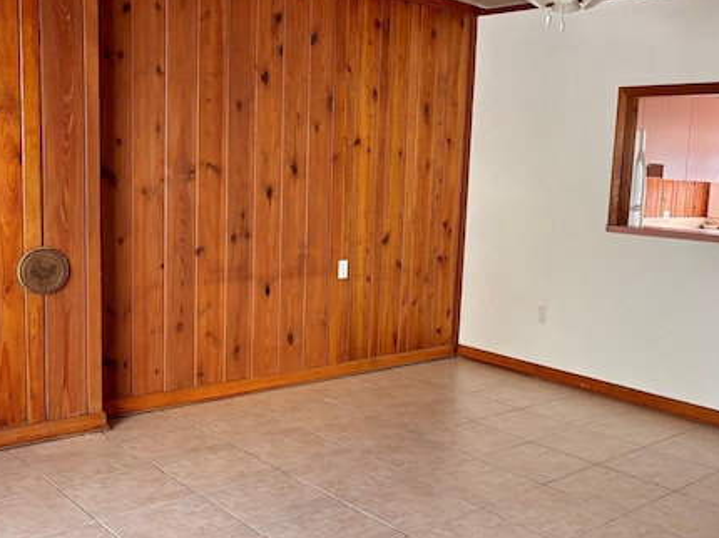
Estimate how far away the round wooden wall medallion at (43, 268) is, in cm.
338.9
